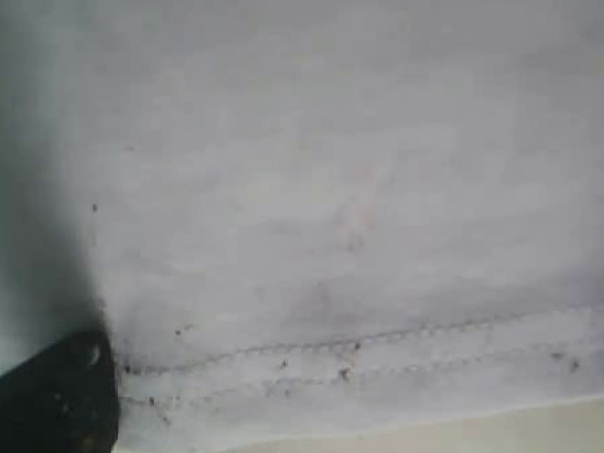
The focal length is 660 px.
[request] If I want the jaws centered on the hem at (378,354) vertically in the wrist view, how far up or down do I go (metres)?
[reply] Up: 0.004 meters
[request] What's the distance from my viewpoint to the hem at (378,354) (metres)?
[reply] 0.120 meters
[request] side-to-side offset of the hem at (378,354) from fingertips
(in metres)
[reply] Right: 0.001 meters
